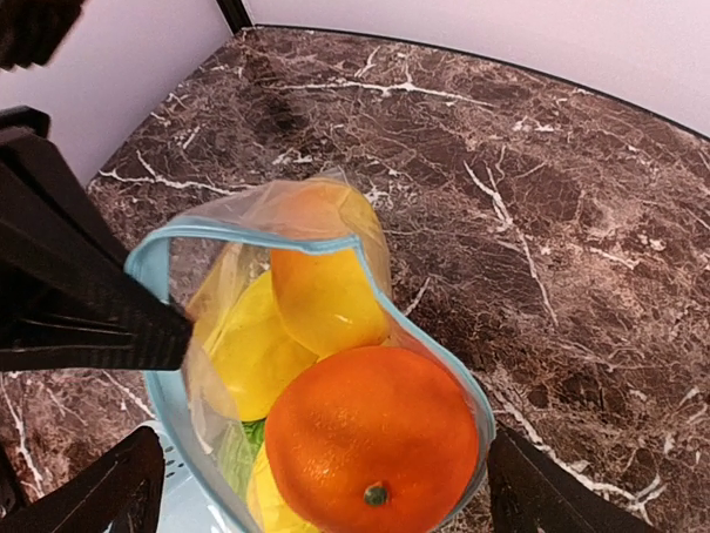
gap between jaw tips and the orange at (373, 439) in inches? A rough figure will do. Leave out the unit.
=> 1
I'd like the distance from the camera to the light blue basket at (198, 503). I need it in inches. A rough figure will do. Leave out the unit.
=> 10
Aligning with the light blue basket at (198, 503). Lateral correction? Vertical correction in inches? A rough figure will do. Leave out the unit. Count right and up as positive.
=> [-4, -8]
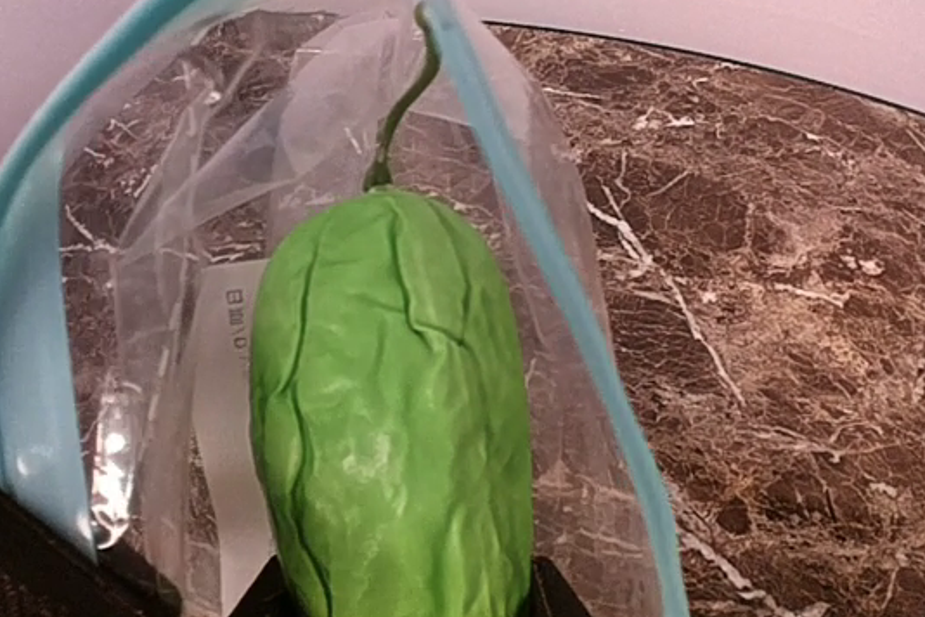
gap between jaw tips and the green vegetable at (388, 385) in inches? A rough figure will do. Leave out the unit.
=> 2
